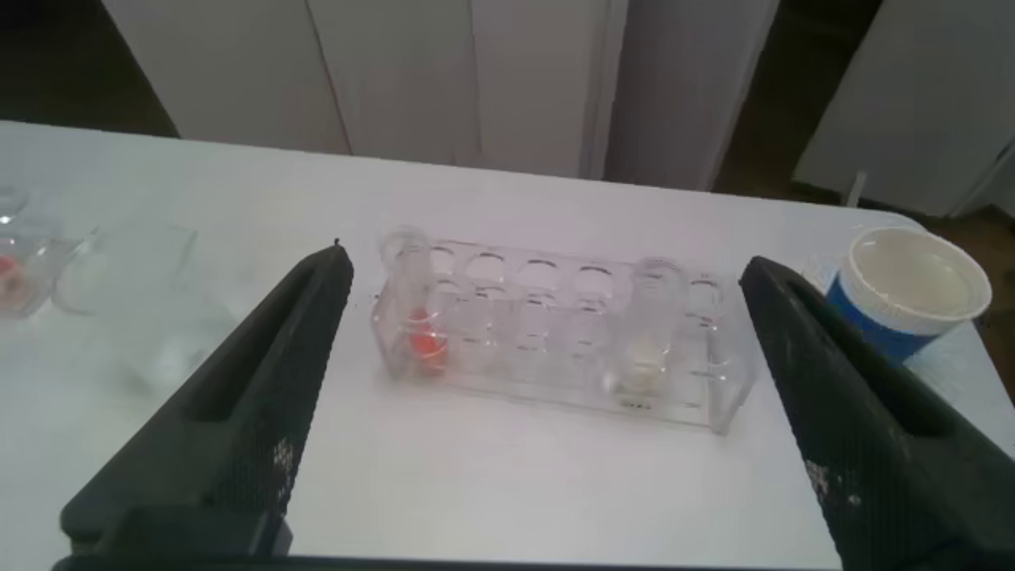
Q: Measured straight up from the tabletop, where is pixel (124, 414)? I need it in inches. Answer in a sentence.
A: It's 0.0 in up.
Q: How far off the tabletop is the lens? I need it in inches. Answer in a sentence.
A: It's 13.1 in up.
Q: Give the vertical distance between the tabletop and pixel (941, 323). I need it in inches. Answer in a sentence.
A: It's 3.3 in up.
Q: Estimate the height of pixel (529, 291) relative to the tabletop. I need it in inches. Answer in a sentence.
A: It's 2.4 in up.
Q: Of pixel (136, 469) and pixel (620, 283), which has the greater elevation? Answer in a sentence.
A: It's pixel (136, 469).
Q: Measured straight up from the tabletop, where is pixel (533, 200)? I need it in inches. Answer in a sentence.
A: Its height is 0.0 in.
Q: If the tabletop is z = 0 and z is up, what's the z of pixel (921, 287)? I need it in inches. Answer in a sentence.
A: Its height is 3.0 in.
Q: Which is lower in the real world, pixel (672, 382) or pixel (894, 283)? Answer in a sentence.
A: It's pixel (672, 382).
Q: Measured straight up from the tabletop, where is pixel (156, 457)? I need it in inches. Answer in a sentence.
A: It's 10.5 in up.
